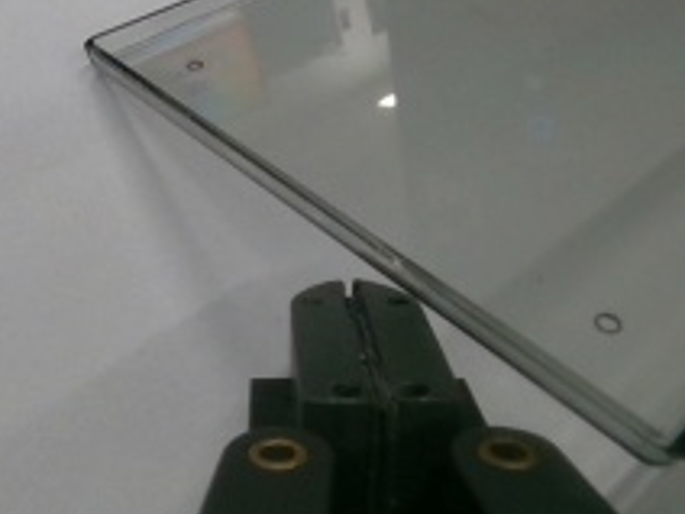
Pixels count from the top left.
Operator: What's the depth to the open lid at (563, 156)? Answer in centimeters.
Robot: 15.2
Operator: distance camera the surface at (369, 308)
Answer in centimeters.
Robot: 9.8
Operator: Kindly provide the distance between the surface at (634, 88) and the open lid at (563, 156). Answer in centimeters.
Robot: 3.2
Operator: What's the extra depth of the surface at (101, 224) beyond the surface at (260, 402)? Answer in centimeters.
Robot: 2.9
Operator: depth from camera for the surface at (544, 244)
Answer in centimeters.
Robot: 13.8
